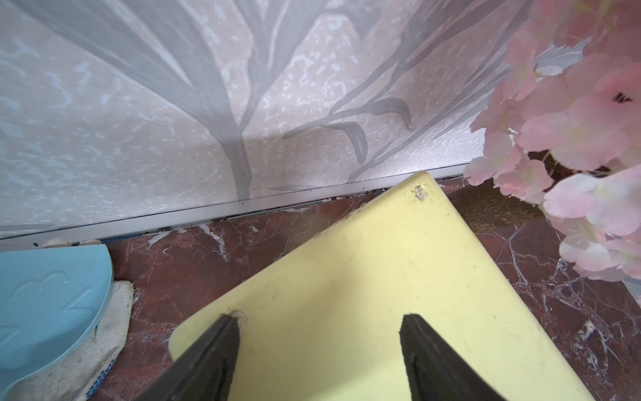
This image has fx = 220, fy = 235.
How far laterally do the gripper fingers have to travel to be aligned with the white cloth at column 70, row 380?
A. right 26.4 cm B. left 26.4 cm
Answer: B. left 26.4 cm
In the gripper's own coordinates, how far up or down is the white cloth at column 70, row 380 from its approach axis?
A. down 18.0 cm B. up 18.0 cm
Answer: A. down 18.0 cm
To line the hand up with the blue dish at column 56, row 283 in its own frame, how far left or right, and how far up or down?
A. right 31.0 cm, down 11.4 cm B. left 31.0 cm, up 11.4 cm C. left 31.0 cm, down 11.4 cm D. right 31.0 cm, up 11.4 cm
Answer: C. left 31.0 cm, down 11.4 cm
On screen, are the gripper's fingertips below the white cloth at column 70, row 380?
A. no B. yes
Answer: A. no
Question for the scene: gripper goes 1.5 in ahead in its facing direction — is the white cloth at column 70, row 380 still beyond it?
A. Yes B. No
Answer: A. Yes
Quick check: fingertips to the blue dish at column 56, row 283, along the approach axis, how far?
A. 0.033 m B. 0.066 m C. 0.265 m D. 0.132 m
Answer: D. 0.132 m
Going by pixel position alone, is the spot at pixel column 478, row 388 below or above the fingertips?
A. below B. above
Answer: A. below
